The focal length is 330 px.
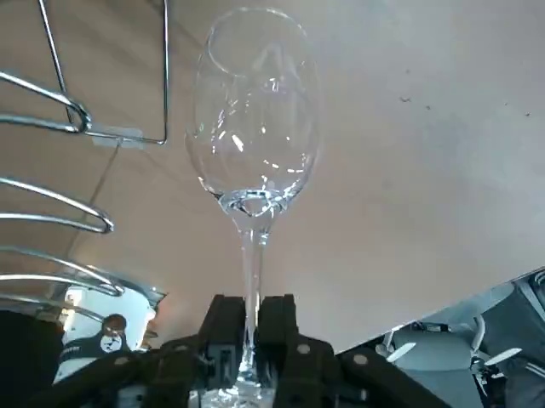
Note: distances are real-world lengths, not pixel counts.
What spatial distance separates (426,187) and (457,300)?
434mm

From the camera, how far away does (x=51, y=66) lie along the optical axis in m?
0.363

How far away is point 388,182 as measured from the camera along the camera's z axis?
1.681 ft

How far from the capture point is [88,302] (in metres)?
0.630

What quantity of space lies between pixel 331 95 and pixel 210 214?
0.271m

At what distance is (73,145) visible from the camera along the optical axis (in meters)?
0.436

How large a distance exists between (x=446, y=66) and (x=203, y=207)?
389 mm

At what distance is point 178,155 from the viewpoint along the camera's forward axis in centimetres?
45.6

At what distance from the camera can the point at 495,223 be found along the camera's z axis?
0.599 meters

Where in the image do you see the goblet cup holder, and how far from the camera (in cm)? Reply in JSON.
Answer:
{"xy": [60, 120], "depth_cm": 40.9}

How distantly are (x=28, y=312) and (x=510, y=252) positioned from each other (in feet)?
3.461

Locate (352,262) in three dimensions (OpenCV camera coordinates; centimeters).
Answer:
(15.5, 11.0, 66.3)

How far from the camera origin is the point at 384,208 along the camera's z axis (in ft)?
1.822

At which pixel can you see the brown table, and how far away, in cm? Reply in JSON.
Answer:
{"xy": [443, 127], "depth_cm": 44.5}

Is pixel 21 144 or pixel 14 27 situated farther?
pixel 21 144

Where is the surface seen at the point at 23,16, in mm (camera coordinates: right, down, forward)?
(-251, -191, 327)

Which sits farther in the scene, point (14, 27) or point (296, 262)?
point (296, 262)

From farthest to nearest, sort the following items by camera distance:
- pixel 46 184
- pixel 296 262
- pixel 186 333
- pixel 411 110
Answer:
pixel 186 333 → pixel 296 262 → pixel 46 184 → pixel 411 110

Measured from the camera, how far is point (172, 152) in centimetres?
45.4
